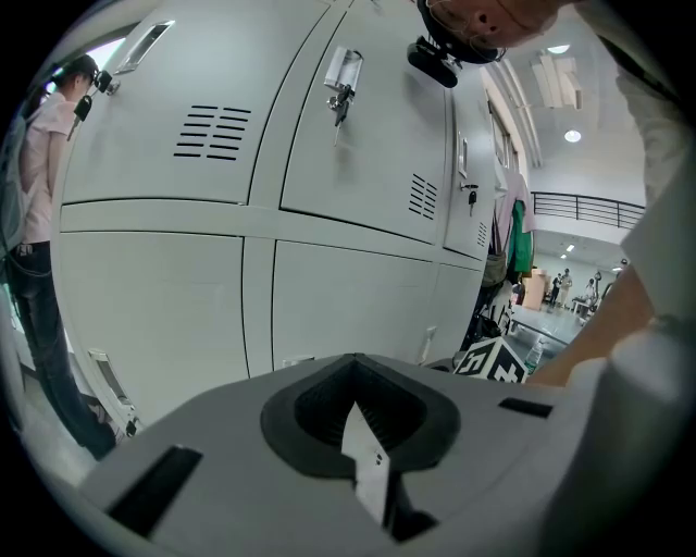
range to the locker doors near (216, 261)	13.1 cm
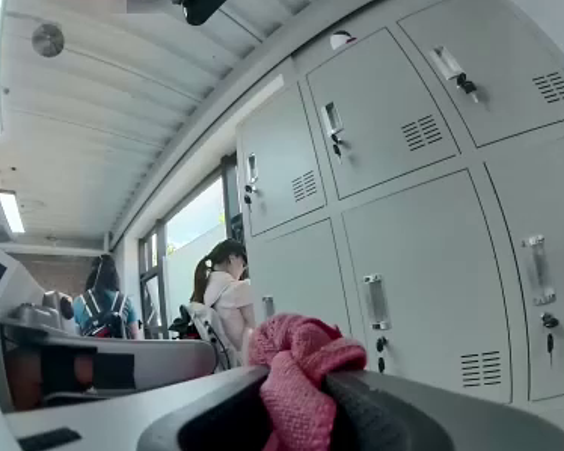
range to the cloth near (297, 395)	7.5 cm
